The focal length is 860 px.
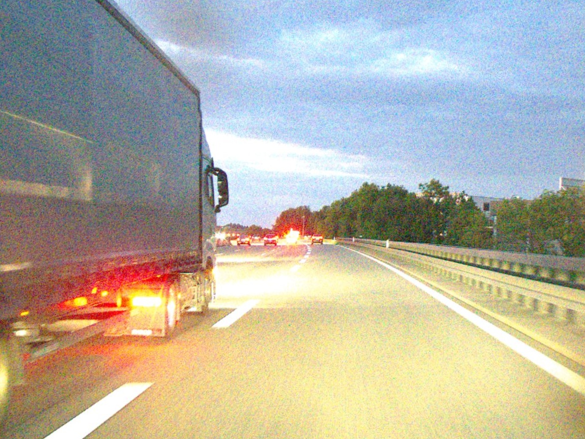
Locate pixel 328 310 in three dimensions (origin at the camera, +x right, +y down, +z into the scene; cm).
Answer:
(72, 174, 1717)

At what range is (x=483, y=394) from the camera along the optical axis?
7938 millimetres

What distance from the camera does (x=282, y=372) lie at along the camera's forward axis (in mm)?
9403

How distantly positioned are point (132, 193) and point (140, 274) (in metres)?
1.01

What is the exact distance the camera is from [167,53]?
12.7 metres

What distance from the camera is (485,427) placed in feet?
21.8

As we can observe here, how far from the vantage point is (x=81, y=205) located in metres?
8.60

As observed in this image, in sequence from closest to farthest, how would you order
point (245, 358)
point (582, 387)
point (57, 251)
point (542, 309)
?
point (57, 251) → point (582, 387) → point (245, 358) → point (542, 309)

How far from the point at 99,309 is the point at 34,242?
4262mm

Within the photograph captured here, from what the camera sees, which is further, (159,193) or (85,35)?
(159,193)

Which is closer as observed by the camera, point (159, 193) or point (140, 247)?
point (140, 247)

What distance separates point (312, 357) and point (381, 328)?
3382 millimetres

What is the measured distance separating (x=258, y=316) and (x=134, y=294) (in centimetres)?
485

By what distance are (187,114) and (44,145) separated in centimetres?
719

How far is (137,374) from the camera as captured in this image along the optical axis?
9.45m

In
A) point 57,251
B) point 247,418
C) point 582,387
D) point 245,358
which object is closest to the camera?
point 247,418

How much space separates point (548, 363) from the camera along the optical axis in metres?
9.73

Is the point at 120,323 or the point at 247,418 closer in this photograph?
the point at 247,418

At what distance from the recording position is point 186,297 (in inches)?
576

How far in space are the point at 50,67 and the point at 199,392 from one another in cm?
314

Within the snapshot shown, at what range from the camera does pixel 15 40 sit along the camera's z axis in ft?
22.7

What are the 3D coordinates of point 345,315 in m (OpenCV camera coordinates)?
(0.99, 1.71, 15.98)

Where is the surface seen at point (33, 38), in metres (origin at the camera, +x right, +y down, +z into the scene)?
(-2.10, -1.40, 7.25)
